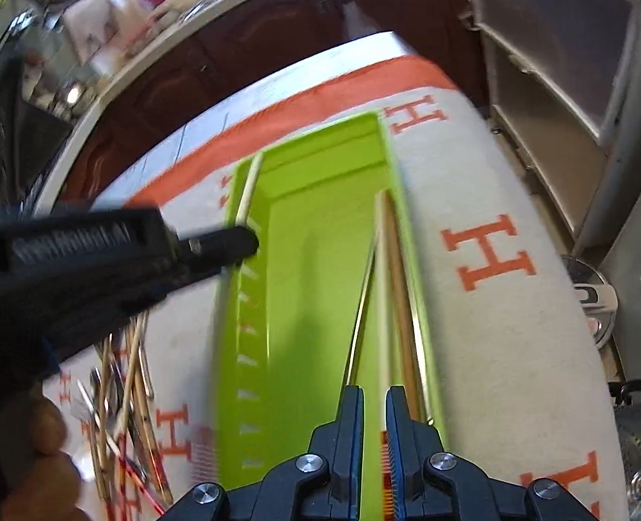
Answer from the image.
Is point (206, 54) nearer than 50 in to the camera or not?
yes
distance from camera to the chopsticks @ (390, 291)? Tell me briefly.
Somewhere near 7.4 in.
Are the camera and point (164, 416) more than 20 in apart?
no
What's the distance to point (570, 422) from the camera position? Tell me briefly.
About 4.7 in from the camera.
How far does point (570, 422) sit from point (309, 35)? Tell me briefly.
38.8 in
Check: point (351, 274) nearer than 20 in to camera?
yes
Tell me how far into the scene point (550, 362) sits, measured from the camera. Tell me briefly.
Roughly 5.5 in from the viewpoint.
